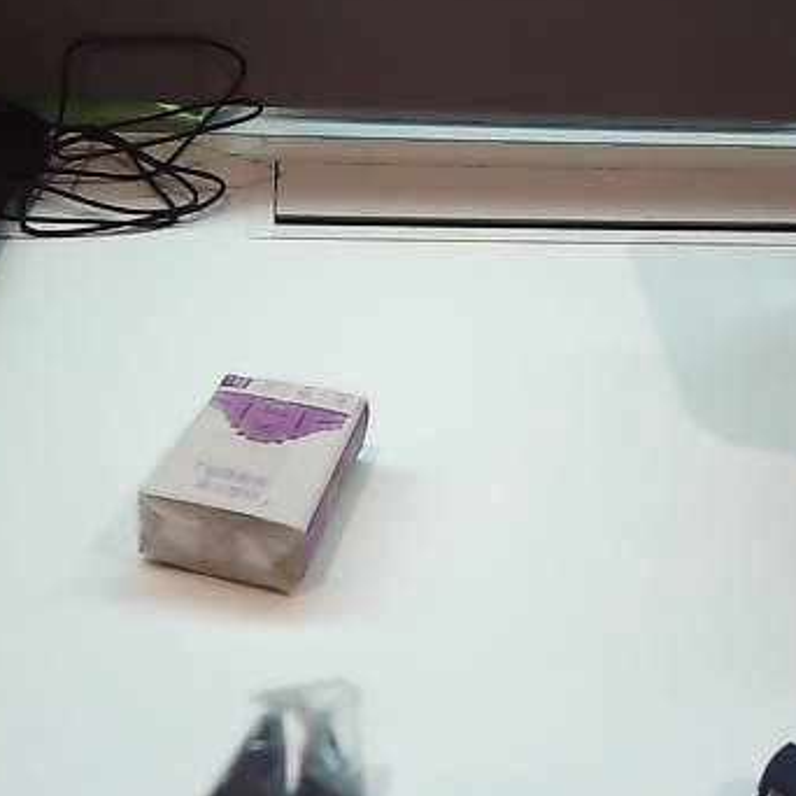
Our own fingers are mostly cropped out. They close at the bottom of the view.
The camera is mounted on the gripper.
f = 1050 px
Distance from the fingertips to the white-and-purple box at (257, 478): 24.1 cm.
